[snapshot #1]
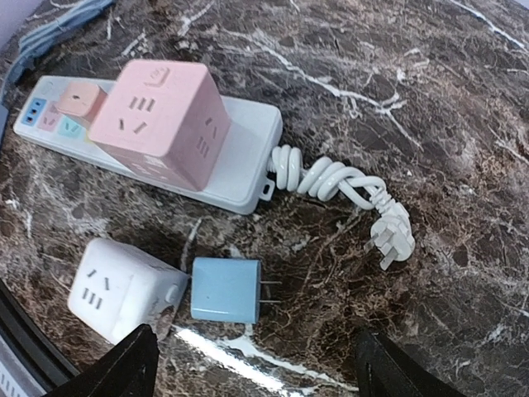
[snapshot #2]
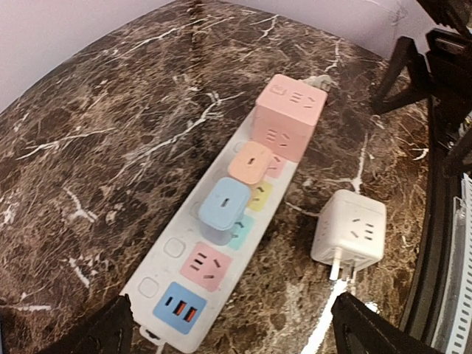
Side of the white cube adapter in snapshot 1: left.
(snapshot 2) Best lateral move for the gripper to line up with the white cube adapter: right.
